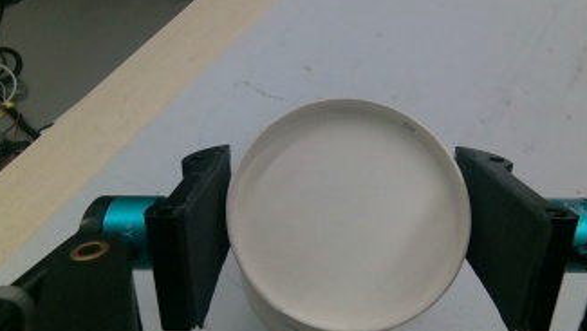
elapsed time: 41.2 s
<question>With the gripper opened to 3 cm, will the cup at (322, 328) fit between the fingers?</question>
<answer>No.</answer>
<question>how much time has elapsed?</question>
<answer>41.2 s</answer>
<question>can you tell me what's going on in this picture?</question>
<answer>a gripper with black jaws and teal parts is holding a round white container above a pale tabletop with a wooden edge.</answer>
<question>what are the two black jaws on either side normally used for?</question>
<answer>gripping and holding objects</answer>
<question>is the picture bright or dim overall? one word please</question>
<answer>dim</answer>
